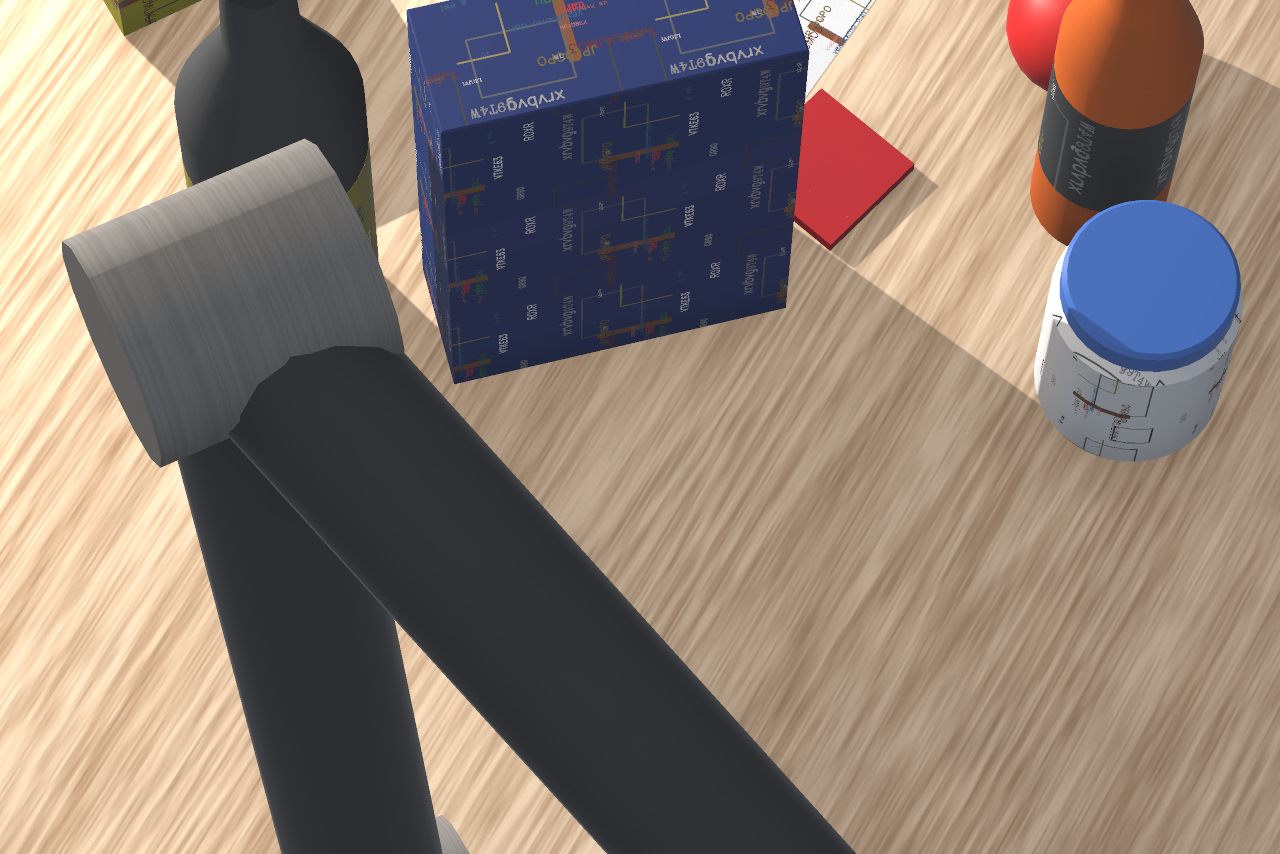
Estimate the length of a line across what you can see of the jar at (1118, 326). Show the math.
Physical span ~ 7.9 cm
Opposite edges: (1045, 311), (1232, 350)
Span in the image = sqrt((1232 - 1045)**2 + (350 - 311)**2) = 191 px
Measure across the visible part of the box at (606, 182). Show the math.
Physical span ~ 15.7 cm
Opposite edges: (418, 194), (797, 170)
Span in the image = sqrt((797 - 418)**2 + (194 - 170)**2) = 380 px
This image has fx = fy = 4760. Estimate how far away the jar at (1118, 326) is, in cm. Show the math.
Depth = focal length * physical span / span in the image = 4760 * 7.9 / 191 = 196.9 cm
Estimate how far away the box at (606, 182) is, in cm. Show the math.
Depth = focal length * physical span / span in the image = 4760 * 15.7 / 380 = 196.7 cm
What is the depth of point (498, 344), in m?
2.024
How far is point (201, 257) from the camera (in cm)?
136.7
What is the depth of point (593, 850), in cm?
196.1
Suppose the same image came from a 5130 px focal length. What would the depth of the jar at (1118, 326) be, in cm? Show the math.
Depth = focal length * physical span / span in the image = 5130 * 7.9 / 191 = 212.2 cm
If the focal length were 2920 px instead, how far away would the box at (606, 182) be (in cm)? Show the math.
Depth = focal length * physical span / span in the image = 2920 * 15.7 / 380 = 120.6 cm
